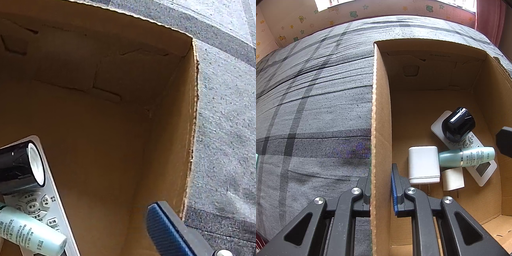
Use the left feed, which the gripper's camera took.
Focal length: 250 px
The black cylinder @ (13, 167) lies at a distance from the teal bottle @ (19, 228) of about 5 cm.
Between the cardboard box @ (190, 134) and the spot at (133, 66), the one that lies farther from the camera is the spot at (133, 66).
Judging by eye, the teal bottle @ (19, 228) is 16 cm from the camera.
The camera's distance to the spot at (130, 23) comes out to 19 cm.
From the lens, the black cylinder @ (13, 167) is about 16 cm away.
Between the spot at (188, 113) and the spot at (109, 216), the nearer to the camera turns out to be the spot at (188, 113).
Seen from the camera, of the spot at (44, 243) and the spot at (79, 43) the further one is the spot at (79, 43).
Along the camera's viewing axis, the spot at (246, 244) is 27 cm out.
